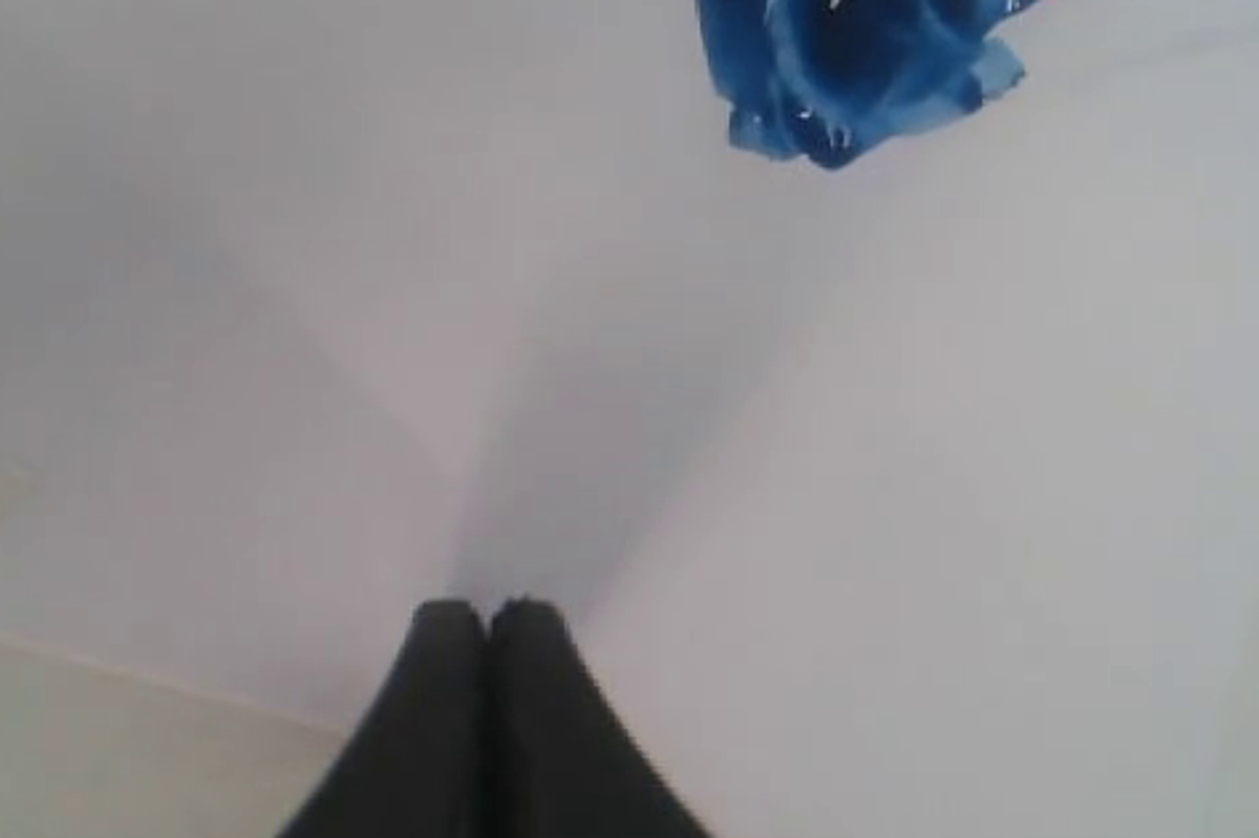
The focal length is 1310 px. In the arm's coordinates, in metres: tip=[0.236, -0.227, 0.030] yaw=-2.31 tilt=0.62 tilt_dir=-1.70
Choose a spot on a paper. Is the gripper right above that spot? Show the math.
Paper: at (283, 301)
Spot straight below the gripper: (429, 673)
Gap right in the picture ~ -0.015 m
Gap up in the picture ~ 0.036 m
Picture right, in the arm's axes = (cos(yaw), sin(yaw)) = (cos(-2.31), sin(-2.31)) = (-0.674, -0.739)
Picture up, in the arm's axes = (-sin(yaw), cos(yaw)) = (0.739, -0.674)
Move = gap right * picture right + gap up * picture up = -0.015 * (-0.674, -0.739) + 0.036 * (0.739, -0.674) = (0.037, -0.013) m
Goal = tip + move = (0.236, -0.227) + (0.037, -0.013) = (0.273, -0.240) m
Distance to move = sqrt(0.037**2 + (-0.013)**2) = 0.039 m
Lined up (within 0.02 m)? 0.039 >= 0.02, so no
